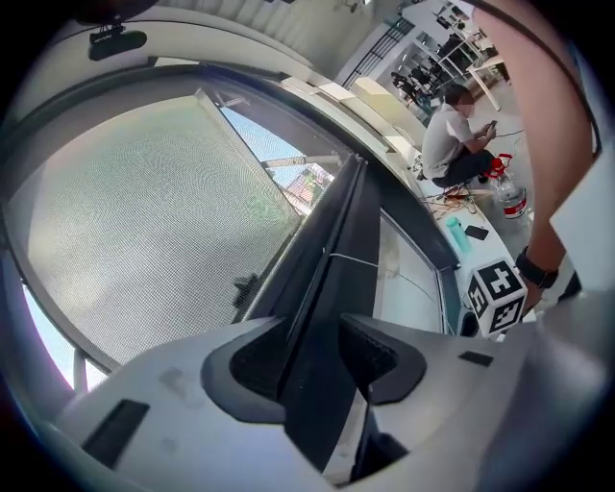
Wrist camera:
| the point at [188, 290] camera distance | 31.6 centimeters |
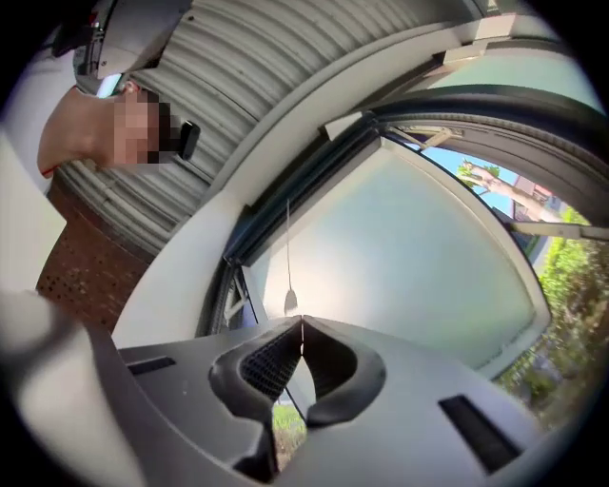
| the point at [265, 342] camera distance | 6.6 centimeters |
